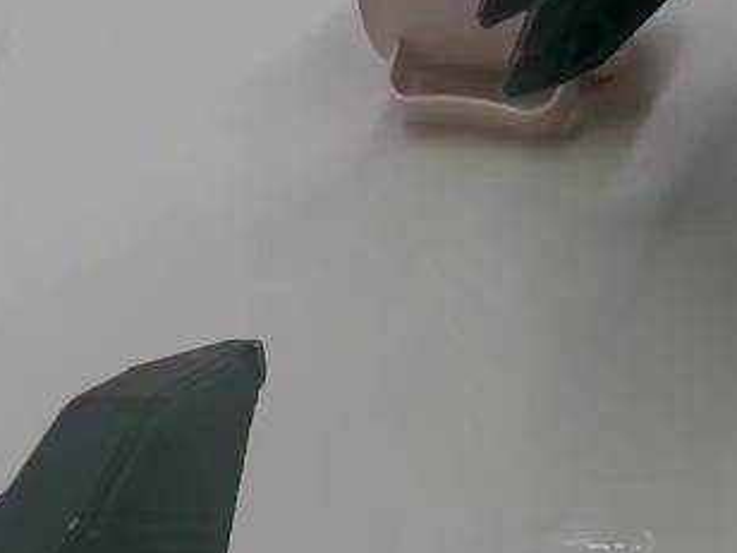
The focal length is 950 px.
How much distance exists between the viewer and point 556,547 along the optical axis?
0.808 ft

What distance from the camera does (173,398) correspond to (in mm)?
81

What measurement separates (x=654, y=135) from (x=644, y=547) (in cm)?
17.2

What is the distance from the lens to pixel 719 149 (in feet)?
1.10

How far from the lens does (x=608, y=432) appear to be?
0.870 feet

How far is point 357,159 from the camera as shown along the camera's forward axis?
0.39 meters

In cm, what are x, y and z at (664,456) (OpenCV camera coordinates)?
(8.2, 5.0, 25.4)

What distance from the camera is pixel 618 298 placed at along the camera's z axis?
0.30 metres

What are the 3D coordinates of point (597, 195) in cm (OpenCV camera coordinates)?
(8.2, -2.9, 33.4)

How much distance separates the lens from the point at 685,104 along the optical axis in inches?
14.04

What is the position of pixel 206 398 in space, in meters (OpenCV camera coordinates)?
(-0.014, 0.011, 0.088)

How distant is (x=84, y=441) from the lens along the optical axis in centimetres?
7.5

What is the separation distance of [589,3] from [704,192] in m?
0.09

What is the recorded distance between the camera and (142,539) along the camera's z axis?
0.07 metres
